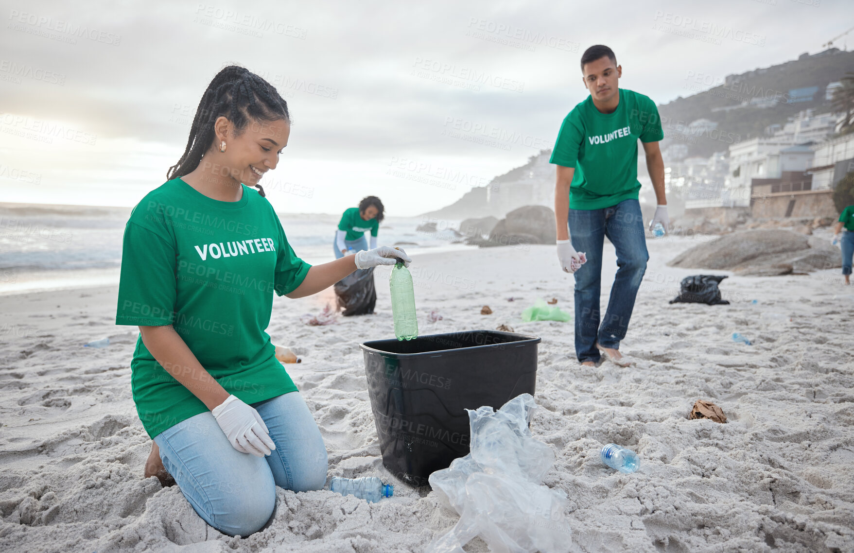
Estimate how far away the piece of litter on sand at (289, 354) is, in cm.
362.1
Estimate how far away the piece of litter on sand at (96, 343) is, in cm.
415.2
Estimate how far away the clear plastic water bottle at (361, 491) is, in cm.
183.5
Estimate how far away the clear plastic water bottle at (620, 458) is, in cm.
194.5
